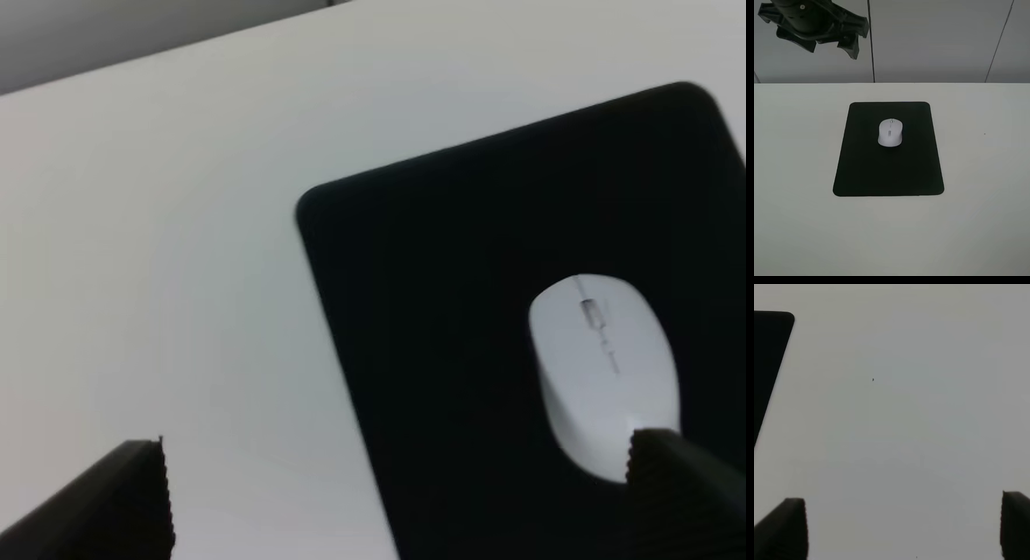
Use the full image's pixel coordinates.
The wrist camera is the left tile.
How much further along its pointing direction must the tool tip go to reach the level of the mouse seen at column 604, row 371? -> Around 6.5 in to go.
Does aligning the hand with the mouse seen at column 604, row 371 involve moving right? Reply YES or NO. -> YES
